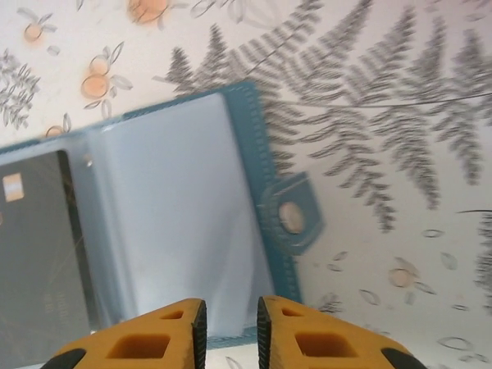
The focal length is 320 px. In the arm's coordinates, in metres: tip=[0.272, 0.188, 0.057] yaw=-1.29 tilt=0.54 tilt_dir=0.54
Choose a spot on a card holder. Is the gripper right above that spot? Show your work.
Card holder: at (162, 172)
Spot straight below the gripper: (247, 285)
Offset right in the picture ≈ -0.033 m
Offset up in the picture ≈ 0.047 m
Picture right, in the arm's axes = (cos(yaw), sin(yaw)) = (cos(-1.29), sin(-1.29)) = (0.277, -0.961)
Picture up, in the arm's axes = (-sin(yaw), cos(yaw)) = (0.961, 0.277)
Move = offset right · picture right + offset up · picture up = -0.033 · (0.277, -0.961) + 0.047 · (0.961, 0.277) = (0.036, 0.045) m
New position = tip + move = (0.272, 0.188) + (0.036, 0.045) = (0.308, 0.233) m
Distance to move = √(0.036² + 0.045²) = 0.058 m
Lined up (within 0.02 m)? 0.058 ≥ 0.02, so no
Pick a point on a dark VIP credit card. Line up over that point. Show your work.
Dark VIP credit card: at (34, 291)
Spot straight below the gripper: (247, 285)
Offset right in the picture ≈ -0.093 m
Offset up in the picture ≈ -0.003 m
Picture right, in the arm's axes = (cos(yaw), sin(yaw)) = (cos(-1.29), sin(-1.29)) = (0.277, -0.961)
Picture up, in the arm's axes = (-sin(yaw), cos(yaw)) = (0.961, 0.277)
Move = offset right · picture right + offset up · picture up = -0.093 · (0.277, -0.961) + (-0.003) · (0.961, 0.277) = (-0.029, 0.089) m
New position = tip + move = (0.272, 0.188) + (-0.029, 0.089) = (0.243, 0.277) m
Distance to move = √((-0.029)² + 0.089²) = 0.094 m
Lined up before moving (within 0.02 m)? 0.094 ≥ 0.02, so no
